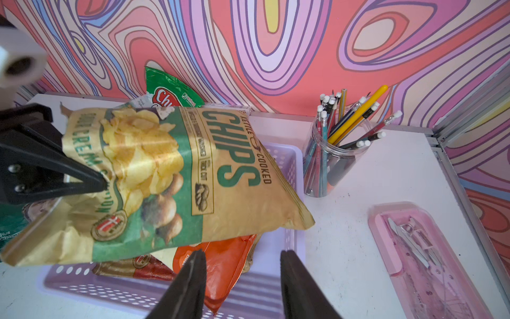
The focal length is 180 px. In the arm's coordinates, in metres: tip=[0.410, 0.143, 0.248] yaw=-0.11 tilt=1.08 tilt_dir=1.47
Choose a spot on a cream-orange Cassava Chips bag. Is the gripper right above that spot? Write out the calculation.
Cream-orange Cassava Chips bag: at (199, 185)
Going straight down, the gripper lands at: (249, 284)
Gap right in the picture ≈ -0.051 m
Gap up in the picture ≈ 0.072 m
Picture right, in the arm's axes = (cos(yaw), sin(yaw)) = (cos(-0.11), sin(-0.11)) = (0.994, -0.110)
Picture up, in the arm's axes = (-sin(yaw), cos(yaw)) = (0.110, 0.994)
Move = gap right × picture right + gap up × picture up = -0.051 × (0.994, -0.110) + 0.072 × (0.110, 0.994) = (-0.043, 0.077) m
New position = tip + move = (0.410, 0.143) + (-0.043, 0.077) = (0.367, 0.220) m
Distance to move = √((-0.043)² + 0.077²) = 0.088 m
Lined up (within 0.02 m)? 0.088 ≥ 0.02, so no
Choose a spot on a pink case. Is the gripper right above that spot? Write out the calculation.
Pink case: at (425, 287)
Going straight down, the gripper lands at: (249, 284)
Gap right in the picture ≈ 0.272 m
Gap up in the picture ≈ -0.001 m
Picture right, in the arm's axes = (cos(yaw), sin(yaw)) = (cos(-0.11), sin(-0.11)) = (0.994, -0.110)
Picture up, in the arm's axes = (-sin(yaw), cos(yaw)) = (0.110, 0.994)
Move = gap right × picture right + gap up × picture up = 0.272 × (0.994, -0.110) + (-0.001) × (0.110, 0.994) = (0.270, -0.031) m
New position = tip + move = (0.410, 0.143) + (0.270, -0.031) = (0.680, 0.112) m
Distance to move = √(0.270² + (-0.031)²) = 0.272 m
Lined up (within 0.02 m)? 0.272 ≥ 0.02, so no
